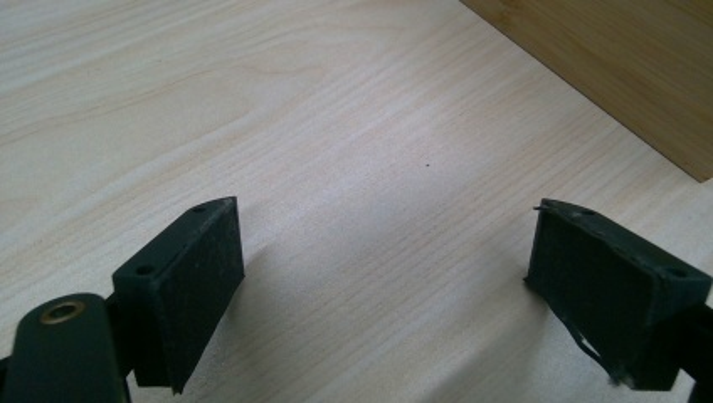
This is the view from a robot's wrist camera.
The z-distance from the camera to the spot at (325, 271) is 5.1 inches.
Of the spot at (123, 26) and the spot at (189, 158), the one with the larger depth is the spot at (123, 26).
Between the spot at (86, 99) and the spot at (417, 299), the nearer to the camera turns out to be the spot at (417, 299).
